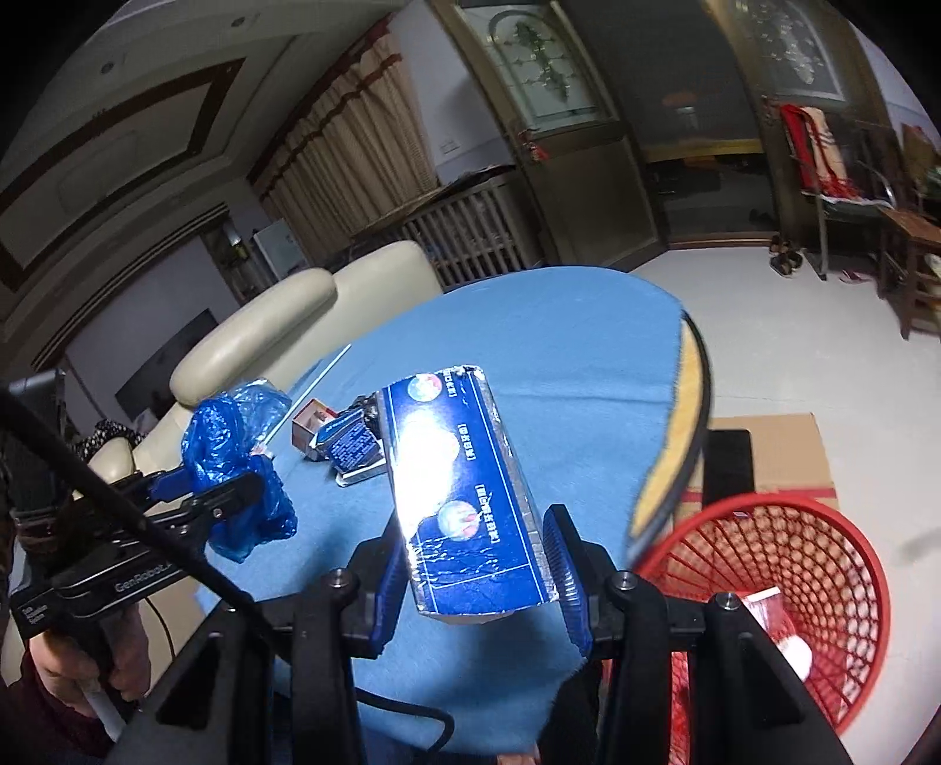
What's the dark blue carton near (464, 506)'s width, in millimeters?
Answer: 39 millimeters or so.
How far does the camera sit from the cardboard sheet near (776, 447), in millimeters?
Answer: Somewhere near 358 millimeters.
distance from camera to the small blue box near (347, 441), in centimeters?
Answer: Close to 38.1 centimeters.
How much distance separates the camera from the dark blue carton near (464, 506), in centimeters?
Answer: 10.2 centimeters or so.
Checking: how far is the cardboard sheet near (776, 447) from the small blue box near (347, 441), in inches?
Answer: My estimate is 21.3 inches.
